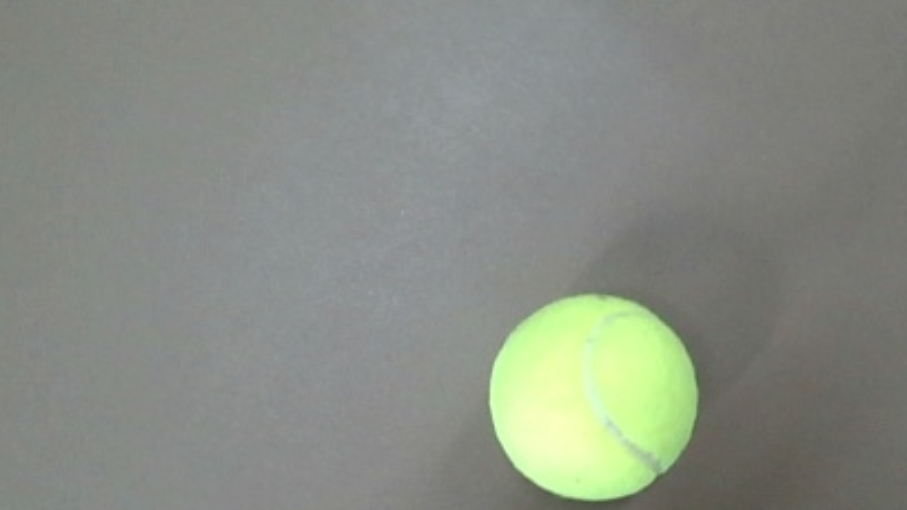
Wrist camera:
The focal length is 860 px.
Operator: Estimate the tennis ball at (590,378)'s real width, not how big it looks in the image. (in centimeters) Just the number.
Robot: 6.4
